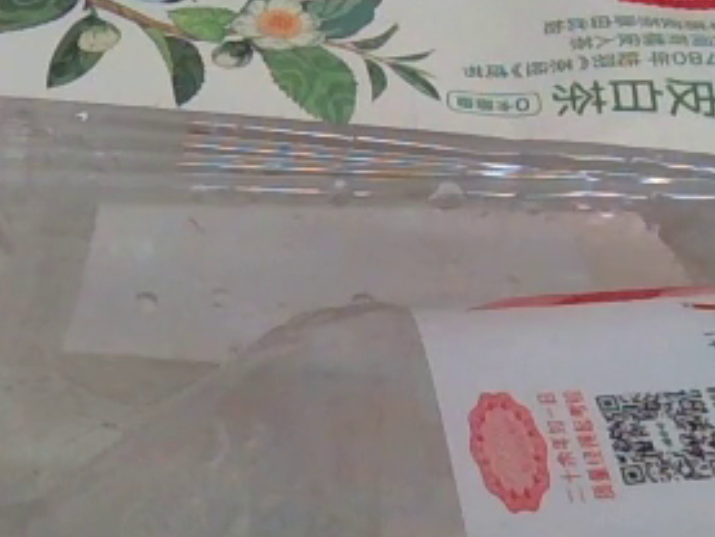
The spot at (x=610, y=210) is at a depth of 5.6 inches.
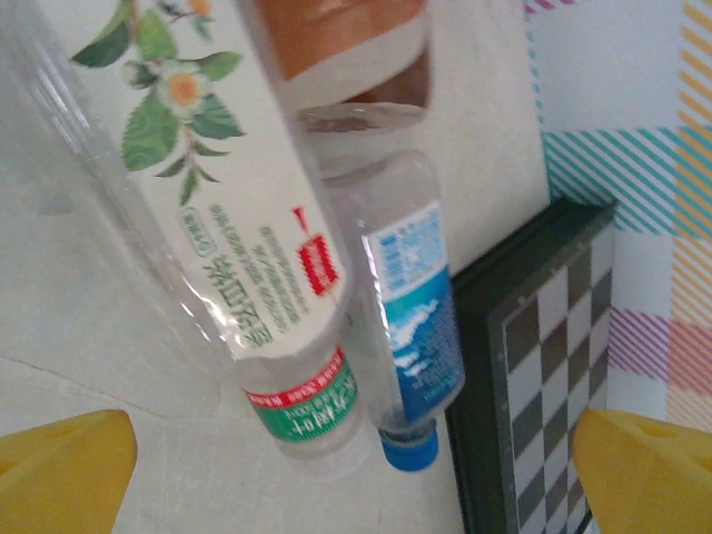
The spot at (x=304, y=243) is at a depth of 4.9 inches.
